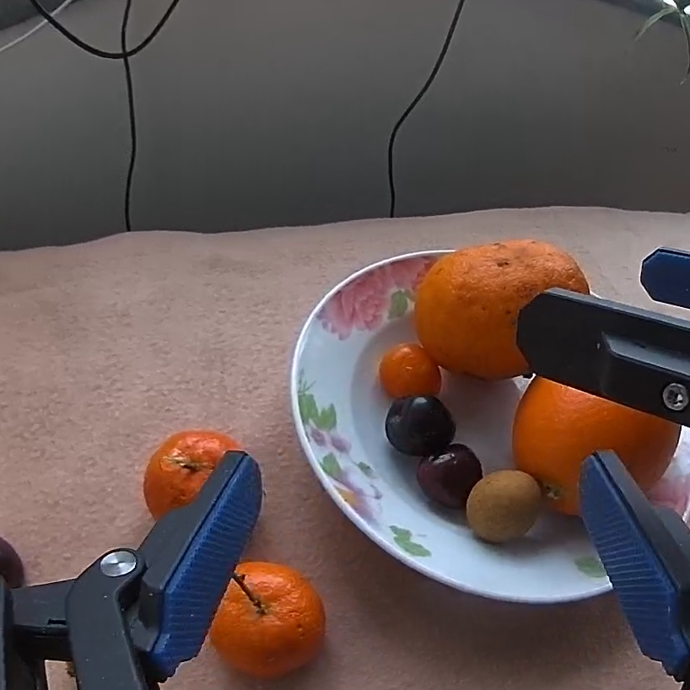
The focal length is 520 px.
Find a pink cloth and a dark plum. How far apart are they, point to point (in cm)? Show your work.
Pink cloth: pixel (6, 393), depth ≈ 17.9 cm
Dark plum: pixel (418, 423), depth ≈ 19.2 cm
Gap in the image plane ≈ 18.8 cm
Depth gap = 19.2 - 17.9 = 1.3 cm
Total distance = √(gap in the image plane² + depth gap²) = √(18.8² + 1.3²) = 18.8 cm
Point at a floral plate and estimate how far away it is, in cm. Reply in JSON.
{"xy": [338, 405], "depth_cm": 19.6}
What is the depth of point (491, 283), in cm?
19.4
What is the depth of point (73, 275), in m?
0.238
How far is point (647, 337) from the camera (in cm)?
9.0
